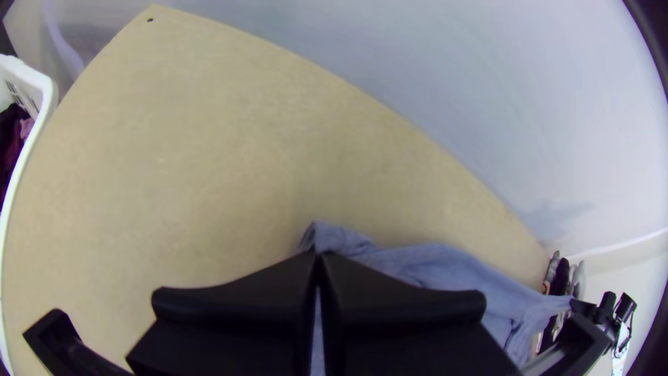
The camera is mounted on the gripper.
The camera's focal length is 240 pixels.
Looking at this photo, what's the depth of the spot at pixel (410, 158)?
roughly 0.24 m
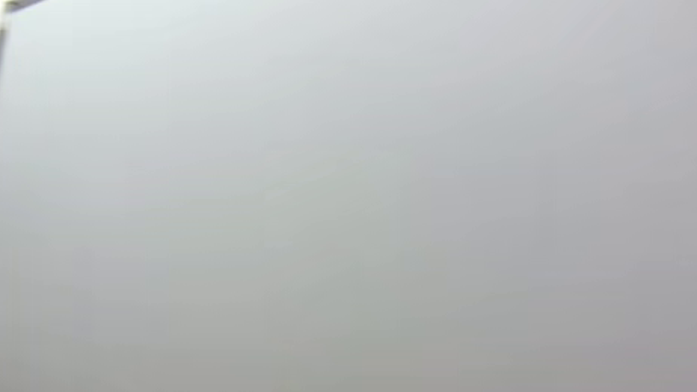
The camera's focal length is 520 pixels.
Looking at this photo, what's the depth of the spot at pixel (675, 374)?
roughly 0.49 m
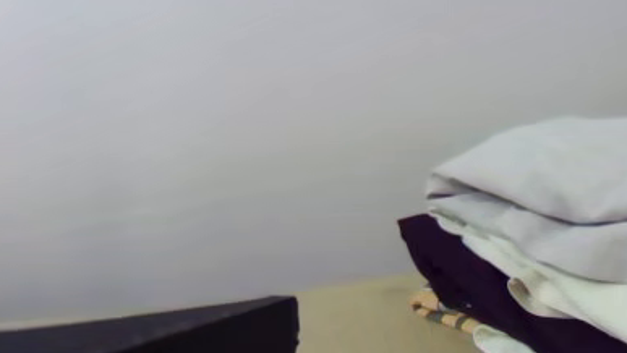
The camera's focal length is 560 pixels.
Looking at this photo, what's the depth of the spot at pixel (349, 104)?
roughly 0.63 m
